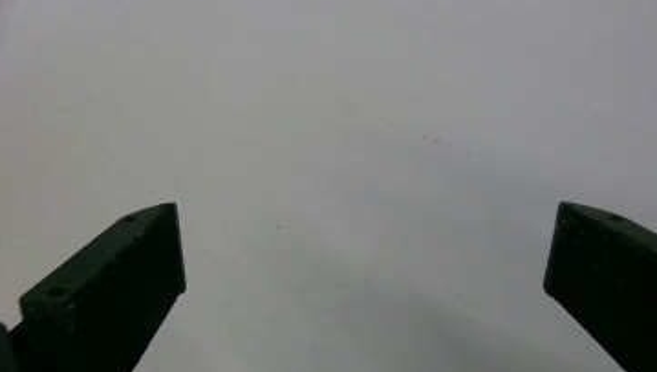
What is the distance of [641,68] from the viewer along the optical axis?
19.5 centimetres

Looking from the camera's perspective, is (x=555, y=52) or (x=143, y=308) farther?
(x=555, y=52)

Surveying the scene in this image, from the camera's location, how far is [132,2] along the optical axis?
28.1cm

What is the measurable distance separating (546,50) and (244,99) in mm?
161

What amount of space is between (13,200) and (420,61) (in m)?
0.209

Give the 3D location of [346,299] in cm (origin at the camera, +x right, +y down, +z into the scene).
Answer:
(0.6, 4.0, 13.9)

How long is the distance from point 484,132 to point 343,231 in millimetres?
80

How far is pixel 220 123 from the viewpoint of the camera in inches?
7.78

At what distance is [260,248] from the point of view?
0.504 feet

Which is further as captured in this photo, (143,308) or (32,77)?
(32,77)

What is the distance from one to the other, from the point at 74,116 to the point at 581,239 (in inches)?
9.20

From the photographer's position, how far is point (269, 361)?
0.421ft

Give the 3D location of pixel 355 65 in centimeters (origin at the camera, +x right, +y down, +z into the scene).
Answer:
(1.5, -6.6, 21.6)

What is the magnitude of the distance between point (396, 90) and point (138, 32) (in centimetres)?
17.5

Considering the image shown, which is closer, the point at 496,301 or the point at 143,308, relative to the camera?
the point at 143,308

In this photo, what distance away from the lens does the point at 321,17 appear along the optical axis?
24.9 cm

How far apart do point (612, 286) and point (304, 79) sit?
17.1 cm

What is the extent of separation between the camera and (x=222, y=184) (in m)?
0.174

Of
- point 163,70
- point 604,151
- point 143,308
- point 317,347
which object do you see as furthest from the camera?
point 163,70

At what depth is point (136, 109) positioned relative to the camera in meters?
0.211

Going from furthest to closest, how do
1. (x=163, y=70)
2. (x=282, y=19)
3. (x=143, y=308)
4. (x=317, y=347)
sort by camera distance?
(x=282, y=19) > (x=163, y=70) > (x=317, y=347) > (x=143, y=308)

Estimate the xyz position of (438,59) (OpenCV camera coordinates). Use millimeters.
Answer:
(59, -68, 213)

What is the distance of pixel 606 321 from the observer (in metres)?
0.076
